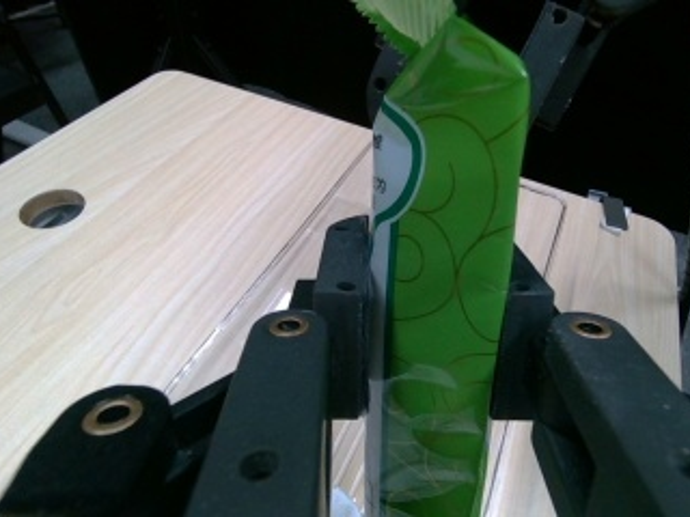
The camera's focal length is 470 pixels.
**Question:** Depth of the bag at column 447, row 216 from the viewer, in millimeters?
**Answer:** approx. 74 millimeters

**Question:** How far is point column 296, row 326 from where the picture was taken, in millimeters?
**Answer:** approx. 79 millimeters

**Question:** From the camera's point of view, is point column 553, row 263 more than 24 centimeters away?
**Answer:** yes

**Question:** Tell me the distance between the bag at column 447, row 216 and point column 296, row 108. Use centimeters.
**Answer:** approx. 49.7 centimeters

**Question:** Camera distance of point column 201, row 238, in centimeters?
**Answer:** approx. 39.9 centimeters

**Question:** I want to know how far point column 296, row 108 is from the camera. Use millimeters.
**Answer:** approx. 537 millimeters

